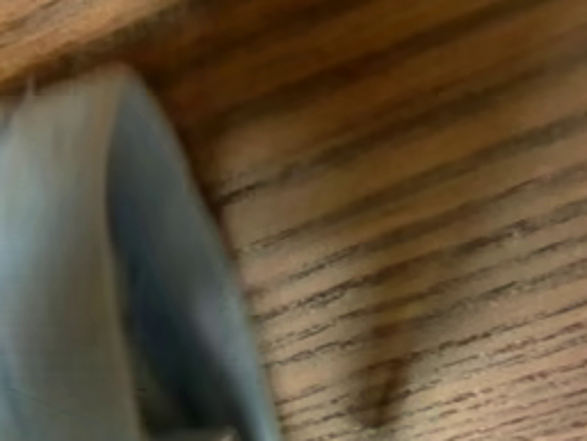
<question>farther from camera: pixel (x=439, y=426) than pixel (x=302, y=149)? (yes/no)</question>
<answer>yes</answer>
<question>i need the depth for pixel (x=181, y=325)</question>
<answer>The distance between the lens and pixel (x=181, y=325) is 86 mm.</answer>
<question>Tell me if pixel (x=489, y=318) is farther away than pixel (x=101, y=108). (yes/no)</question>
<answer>yes</answer>
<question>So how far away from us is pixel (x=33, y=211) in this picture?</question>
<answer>Pixel (x=33, y=211) has a depth from the camera of 71 mm.</answer>
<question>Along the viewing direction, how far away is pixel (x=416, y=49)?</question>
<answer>The distance from the camera to pixel (x=416, y=49) is 74 mm.</answer>
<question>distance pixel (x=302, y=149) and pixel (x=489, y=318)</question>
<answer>The distance of pixel (x=302, y=149) from pixel (x=489, y=318) is about 32 mm.</answer>
